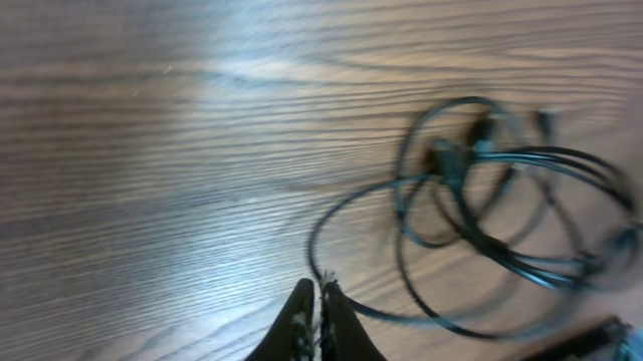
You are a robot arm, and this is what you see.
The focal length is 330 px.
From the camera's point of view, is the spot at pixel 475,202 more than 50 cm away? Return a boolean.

False

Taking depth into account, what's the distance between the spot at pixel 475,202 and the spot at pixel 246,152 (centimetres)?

20.2 cm.

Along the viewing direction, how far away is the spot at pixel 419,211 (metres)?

0.262 m.

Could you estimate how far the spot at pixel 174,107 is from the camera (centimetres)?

17.3 cm.

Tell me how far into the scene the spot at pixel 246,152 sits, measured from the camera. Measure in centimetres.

19.6 cm.

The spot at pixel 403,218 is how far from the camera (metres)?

0.258 m.

